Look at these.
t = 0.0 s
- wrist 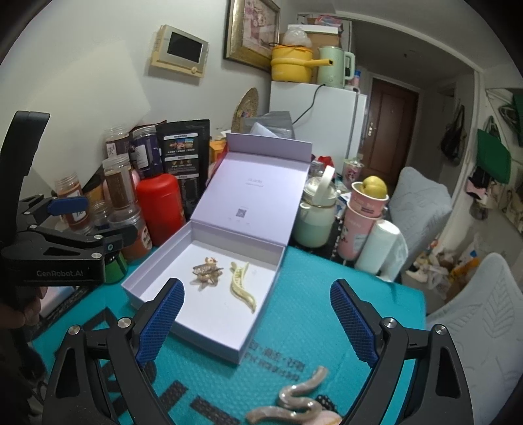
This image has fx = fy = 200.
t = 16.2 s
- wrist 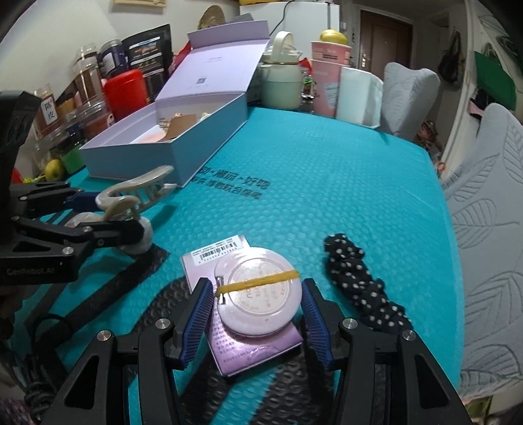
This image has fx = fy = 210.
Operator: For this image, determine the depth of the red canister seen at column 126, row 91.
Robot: 13.1 in
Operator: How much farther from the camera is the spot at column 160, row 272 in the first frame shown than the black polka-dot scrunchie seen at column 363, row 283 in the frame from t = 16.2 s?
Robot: 9.7 in
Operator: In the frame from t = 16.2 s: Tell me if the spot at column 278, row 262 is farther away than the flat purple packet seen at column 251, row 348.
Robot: Yes
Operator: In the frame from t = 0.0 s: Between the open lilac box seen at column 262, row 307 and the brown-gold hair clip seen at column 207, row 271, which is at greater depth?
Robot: The brown-gold hair clip
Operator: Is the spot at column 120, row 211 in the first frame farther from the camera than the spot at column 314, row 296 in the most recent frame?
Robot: Yes
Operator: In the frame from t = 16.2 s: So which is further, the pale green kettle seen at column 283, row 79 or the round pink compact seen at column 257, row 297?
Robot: The pale green kettle
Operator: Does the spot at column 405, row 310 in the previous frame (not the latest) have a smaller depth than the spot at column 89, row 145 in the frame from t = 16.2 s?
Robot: No
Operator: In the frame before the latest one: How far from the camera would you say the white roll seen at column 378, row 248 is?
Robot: 14.6 in
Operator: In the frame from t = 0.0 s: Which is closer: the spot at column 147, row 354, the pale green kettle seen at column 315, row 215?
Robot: The spot at column 147, row 354
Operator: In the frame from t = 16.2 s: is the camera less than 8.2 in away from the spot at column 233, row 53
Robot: No
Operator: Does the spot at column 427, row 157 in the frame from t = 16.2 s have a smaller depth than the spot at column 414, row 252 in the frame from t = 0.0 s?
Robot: Yes
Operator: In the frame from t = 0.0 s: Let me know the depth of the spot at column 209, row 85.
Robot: 25.3 in
